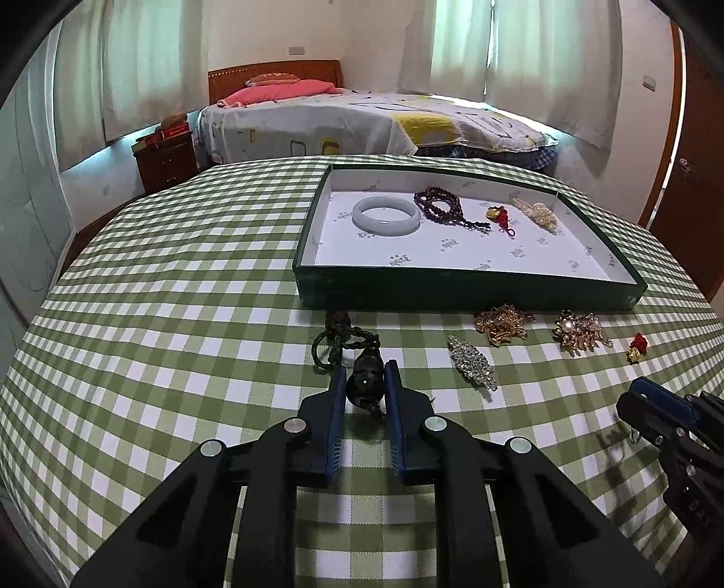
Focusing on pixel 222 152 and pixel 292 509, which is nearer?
pixel 292 509

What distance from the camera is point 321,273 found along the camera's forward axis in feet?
0.531

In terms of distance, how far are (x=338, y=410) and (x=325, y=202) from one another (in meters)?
0.237

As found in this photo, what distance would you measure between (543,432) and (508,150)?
3.689 ft

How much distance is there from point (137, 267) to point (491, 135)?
1057 mm

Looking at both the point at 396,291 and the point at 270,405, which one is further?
the point at 396,291

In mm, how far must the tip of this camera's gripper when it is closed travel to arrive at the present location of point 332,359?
28

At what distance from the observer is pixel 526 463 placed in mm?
56

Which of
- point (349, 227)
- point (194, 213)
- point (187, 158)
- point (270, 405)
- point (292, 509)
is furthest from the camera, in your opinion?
point (187, 158)

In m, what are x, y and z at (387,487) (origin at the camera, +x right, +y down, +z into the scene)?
(0.010, 0.085, 0.107)

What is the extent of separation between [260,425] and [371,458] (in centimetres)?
5.9

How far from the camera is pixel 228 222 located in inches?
10.78

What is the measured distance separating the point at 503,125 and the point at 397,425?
57.15 inches

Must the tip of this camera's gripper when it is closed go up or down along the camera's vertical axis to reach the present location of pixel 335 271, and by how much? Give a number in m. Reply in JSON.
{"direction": "up", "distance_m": 0.053}

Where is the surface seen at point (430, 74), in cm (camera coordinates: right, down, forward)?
(47.3, -167.5, 147.8)

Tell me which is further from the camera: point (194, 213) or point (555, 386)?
point (194, 213)

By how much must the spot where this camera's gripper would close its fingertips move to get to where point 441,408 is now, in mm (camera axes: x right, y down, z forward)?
(41, 22, 6)

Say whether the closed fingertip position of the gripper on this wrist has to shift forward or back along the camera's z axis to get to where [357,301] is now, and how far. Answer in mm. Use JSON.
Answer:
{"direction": "forward", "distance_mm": 50}

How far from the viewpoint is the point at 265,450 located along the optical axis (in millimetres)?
66

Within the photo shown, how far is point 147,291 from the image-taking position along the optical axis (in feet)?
0.635

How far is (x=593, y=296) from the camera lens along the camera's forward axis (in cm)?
17.5

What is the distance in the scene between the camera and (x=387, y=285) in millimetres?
169

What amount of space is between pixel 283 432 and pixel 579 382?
7.28 inches

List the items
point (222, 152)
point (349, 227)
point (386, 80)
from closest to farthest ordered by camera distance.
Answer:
1. point (349, 227)
2. point (222, 152)
3. point (386, 80)

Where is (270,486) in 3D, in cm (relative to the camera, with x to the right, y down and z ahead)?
(-2.3, 4.5, 5.4)

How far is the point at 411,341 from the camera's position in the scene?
16.9 cm

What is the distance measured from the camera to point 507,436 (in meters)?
0.123
